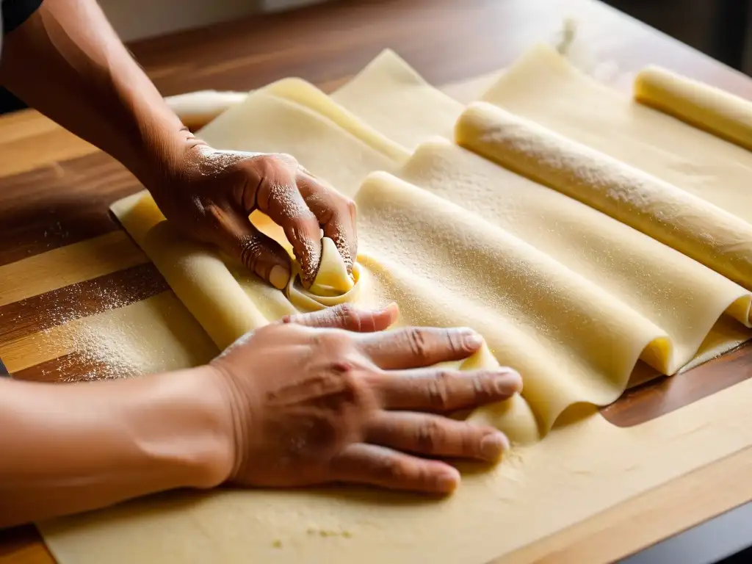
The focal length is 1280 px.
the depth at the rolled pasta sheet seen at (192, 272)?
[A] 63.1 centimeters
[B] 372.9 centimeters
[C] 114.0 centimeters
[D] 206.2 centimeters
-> C
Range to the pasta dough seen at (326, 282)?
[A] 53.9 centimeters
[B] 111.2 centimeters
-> B
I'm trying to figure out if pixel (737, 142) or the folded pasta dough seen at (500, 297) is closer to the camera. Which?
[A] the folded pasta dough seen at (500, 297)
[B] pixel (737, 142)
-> A
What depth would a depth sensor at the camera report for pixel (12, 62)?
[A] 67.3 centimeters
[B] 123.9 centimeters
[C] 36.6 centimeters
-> B
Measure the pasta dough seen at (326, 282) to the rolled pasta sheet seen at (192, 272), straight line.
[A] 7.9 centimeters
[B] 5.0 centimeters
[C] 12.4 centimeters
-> C
